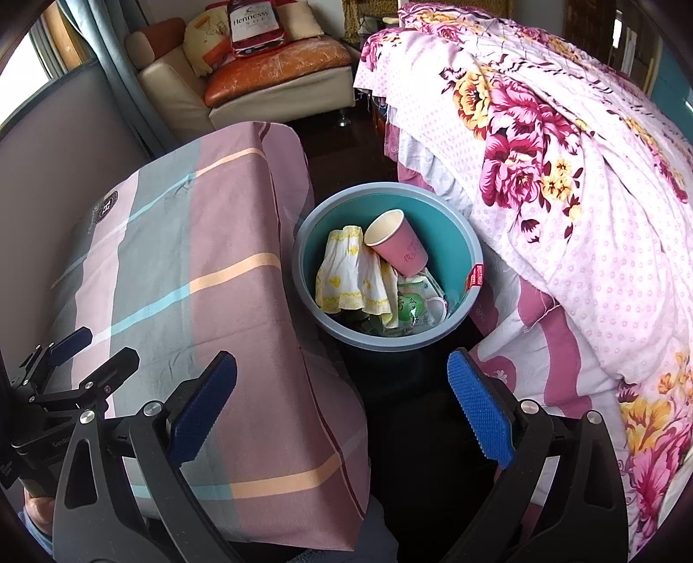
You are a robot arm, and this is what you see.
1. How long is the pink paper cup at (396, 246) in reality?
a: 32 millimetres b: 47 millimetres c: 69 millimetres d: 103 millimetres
d
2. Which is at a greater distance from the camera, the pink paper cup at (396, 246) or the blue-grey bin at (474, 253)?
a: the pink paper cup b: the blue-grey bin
a
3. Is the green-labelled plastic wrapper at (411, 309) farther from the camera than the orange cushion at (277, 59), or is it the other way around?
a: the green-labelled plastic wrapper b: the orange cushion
b
